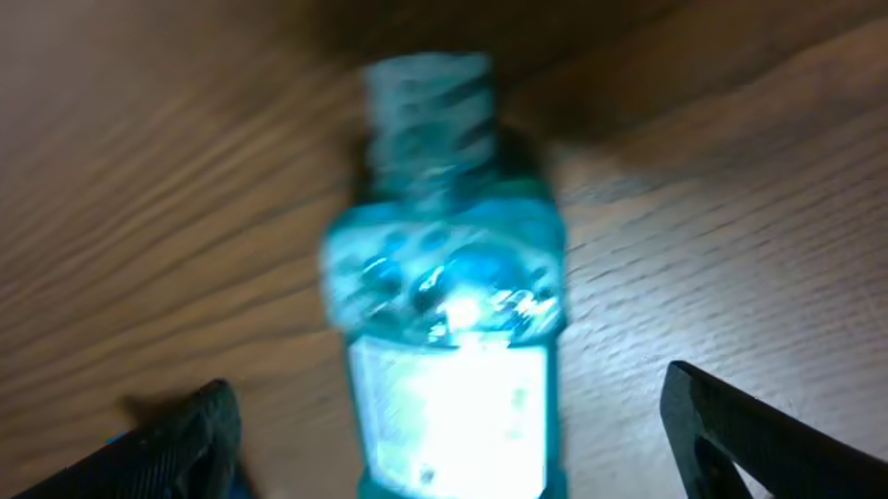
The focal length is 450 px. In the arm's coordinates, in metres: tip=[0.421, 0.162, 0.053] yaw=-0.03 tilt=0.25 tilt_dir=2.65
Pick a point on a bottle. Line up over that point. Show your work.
Bottle: at (444, 298)
Where the gripper would land: (458, 359)
Error right in the image ≈ -0.004 m
Error up in the image ≈ 0.017 m
Image right, in the arm's axes = (cos(yaw), sin(yaw)) = (cos(-0.03), sin(-0.03)) = (1.000, -0.030)
Image up, in the arm's axes = (-sin(yaw), cos(yaw)) = (0.030, 1.000)
Move = error right × image right + error up × image up = -0.004 × (1.000, -0.030) + 0.017 × (0.030, 1.000) = (-0.003, 0.017) m
Goal = tip + move = (0.421, 0.162) + (-0.003, 0.017) = (0.418, 0.179) m
Length of the move = √((-0.003)² + 0.017²) = 0.017 m
Lined up before moving (within 0.02 m)? 0.017 < 0.02, so yes
